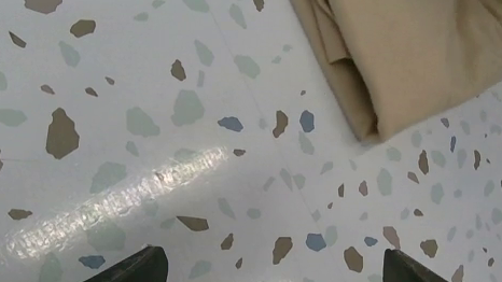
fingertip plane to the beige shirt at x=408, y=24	238 millimeters.
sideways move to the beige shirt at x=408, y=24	99 millimeters right.
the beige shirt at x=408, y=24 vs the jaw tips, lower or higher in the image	Higher.
